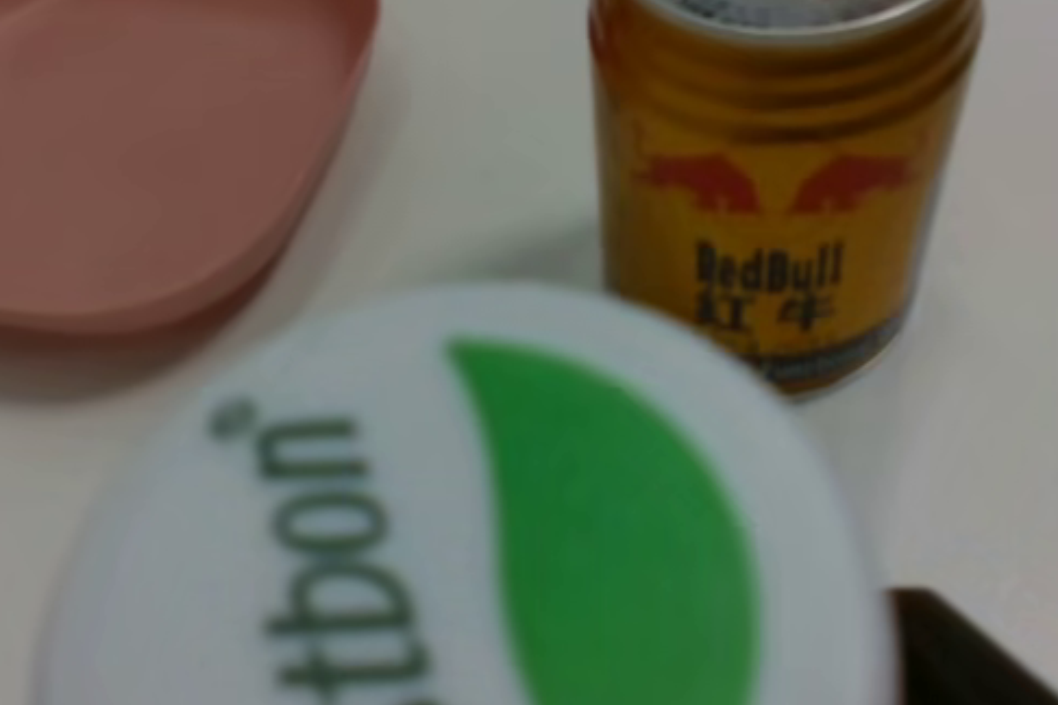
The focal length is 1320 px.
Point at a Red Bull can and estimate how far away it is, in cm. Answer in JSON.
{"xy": [789, 16], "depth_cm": 18.3}
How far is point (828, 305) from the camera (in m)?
0.21
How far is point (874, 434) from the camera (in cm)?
23.3
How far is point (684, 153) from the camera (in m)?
0.20
